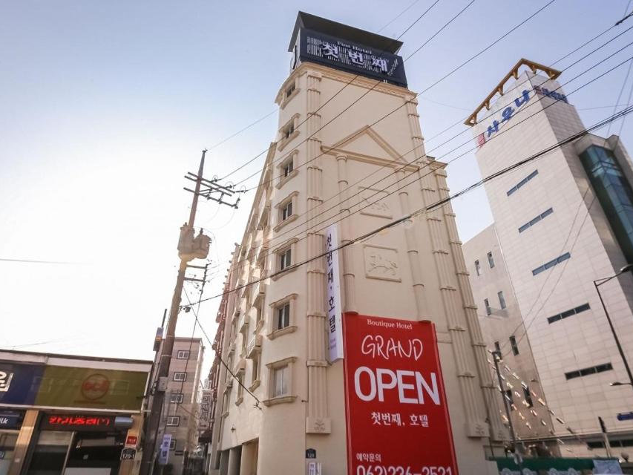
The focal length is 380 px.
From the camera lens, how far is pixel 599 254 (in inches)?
1529

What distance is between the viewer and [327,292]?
18974 millimetres

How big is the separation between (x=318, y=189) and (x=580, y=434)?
36.7m

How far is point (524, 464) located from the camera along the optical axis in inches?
748

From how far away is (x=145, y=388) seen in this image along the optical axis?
17421 mm

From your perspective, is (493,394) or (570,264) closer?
(493,394)

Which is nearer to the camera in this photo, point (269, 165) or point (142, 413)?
point (142, 413)

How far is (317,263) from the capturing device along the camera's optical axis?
781 inches

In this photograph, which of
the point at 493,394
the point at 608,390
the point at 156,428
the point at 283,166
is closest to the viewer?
the point at 156,428

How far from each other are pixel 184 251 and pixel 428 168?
18.3 meters

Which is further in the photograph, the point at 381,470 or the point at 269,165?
the point at 269,165

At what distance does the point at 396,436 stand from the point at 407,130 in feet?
66.7

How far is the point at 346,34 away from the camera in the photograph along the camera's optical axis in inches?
1346

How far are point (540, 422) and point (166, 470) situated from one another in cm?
4796

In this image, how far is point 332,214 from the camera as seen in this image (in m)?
21.7

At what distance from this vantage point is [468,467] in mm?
16343

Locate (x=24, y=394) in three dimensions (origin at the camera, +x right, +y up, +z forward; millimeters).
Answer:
(-12596, -6751, 16069)

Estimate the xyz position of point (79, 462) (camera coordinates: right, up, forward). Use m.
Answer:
(-10.17, -9.63, 16.08)

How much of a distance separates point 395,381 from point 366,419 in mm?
2233

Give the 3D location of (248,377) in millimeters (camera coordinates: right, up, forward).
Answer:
(-3918, -7996, 21679)

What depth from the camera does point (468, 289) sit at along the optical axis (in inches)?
856

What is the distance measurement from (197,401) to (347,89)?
59.7 m

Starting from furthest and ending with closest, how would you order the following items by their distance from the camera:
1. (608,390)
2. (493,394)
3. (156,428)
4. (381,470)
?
(608,390) → (493,394) → (381,470) → (156,428)
